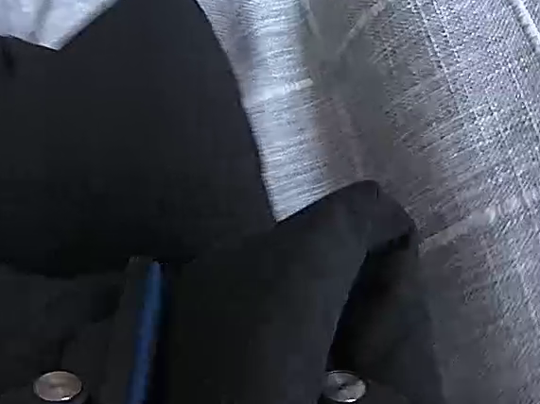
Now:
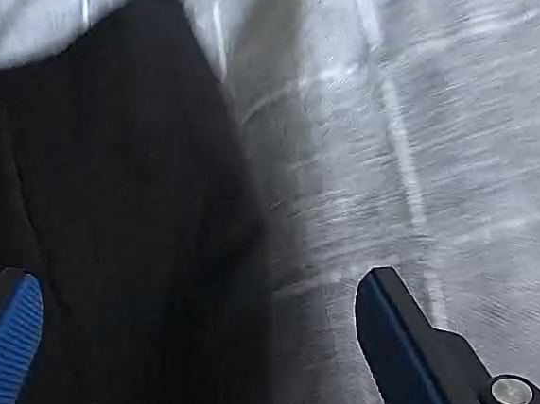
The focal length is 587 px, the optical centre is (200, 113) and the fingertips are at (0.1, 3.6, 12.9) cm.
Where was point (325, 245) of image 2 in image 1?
[472, 178]
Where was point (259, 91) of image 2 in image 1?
[353, 12]
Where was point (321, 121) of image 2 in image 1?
[439, 29]
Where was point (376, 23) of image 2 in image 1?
out of view
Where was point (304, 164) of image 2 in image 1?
[427, 85]
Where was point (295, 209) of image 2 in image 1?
[426, 140]
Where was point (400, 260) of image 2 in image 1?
out of view
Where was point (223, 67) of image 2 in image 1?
out of view
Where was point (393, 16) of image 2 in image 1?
out of view
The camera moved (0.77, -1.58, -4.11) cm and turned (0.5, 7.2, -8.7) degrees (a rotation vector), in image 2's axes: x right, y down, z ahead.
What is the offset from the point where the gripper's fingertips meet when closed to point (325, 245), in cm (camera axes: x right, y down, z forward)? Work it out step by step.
In image 1: (472, 178)
Lens distortion: too large to triangulate
Depth ≈ 19.2 cm
Right of the camera ≈ 4.2 cm
Down from the camera ≈ 4.5 cm
Offset = (right, down, depth) - fingertips = (4.2, 4.5, 19.2) - (0.1, 3.6, 12.9) = (4.1, 0.9, 6.3) cm
Would closing now pinch that exact spot? no
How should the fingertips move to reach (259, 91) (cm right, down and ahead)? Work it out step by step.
In image 1: (353, 12)
Lens distortion: small
Without the rotation = (353, 12) rotated by (-0.5, -7.2, 8.7) degrees = (289, 38)
Disparity in y = 38 - 91 = -53 px
Pixels from centre = 38 - 113 = -75 px
Depth = (focal length × move down - pixels from centre × move ahead) / disparity = (587 × (-1.58) - (-75) × (-4.11)) / (-53) = (-927.46 - 308.25) / (-53) = -1235.71 / (-53) = 23.3 cm
Right of the camera = (x - centre x) × depth / focal length = (259 - 200) × 23.3 / 587 = 2.3 cm
Down from the camera = (y - centre y) × depth / focal length = (91 - 113) × 23.3 / 587 = -0.9 cm
Offset = (right, down, depth) - fingertips = (2.3, -0.9, 23.3) - (0.1, 3.6, 12.9) = (2.2, -4.5, 10.4) cm
Would closing now pinch that exact spot? no
